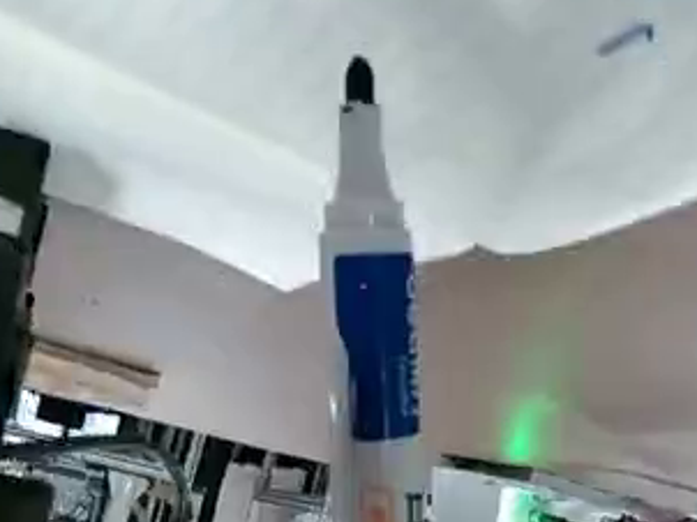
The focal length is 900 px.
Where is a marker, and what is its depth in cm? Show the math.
Position in the image: (381, 470)
Edge pixels: (330, 485), (427, 482)
Span in the image = sqrt((427 - 330)**2 + (485 - 482)**2) = 97 px
Real span ~ 1.5 cm
Depth = focal length * real span / span in the image = 900 * 1.5 / 97 = 13.9 cm
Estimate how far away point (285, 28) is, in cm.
17.9
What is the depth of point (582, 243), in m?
0.290
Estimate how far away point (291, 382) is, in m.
0.691
